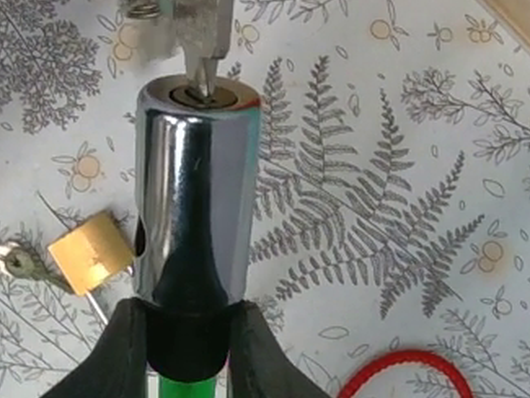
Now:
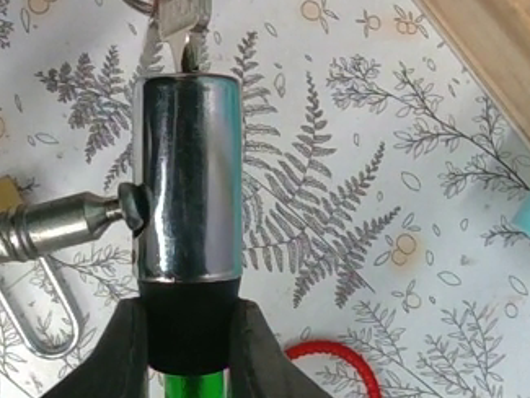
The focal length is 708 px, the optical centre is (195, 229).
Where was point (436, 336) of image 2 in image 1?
out of view
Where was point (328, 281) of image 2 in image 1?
[414, 291]
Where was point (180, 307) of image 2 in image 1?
moved
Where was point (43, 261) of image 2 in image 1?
hidden
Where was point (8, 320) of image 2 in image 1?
hidden
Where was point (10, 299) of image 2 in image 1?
hidden
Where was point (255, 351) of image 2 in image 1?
on the gripper
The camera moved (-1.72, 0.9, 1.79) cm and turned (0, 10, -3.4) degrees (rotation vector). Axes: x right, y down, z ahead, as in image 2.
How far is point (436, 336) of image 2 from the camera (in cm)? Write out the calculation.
In image 1: out of view, so can't triangulate
Depth ~ 30.1 cm
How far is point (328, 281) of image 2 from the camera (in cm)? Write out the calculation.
In image 1: (414, 291)
Lens distortion: small
Corrected for the turn = (414, 291) rotated by (0, -10, 3.4) degrees = (281, 298)
Disparity in x = 281 - 328 = -47 px
Pixels from centre = 281 - 195 = 86 px
Depth = (focal length * move right - pixels from centre * move ahead) / disparity = (708 * (-1.72) - 86 * 1.79) / (-47) = (-1217.76 - 153.94) / (-47) = -1371.7 / (-47) = 29.2 cm
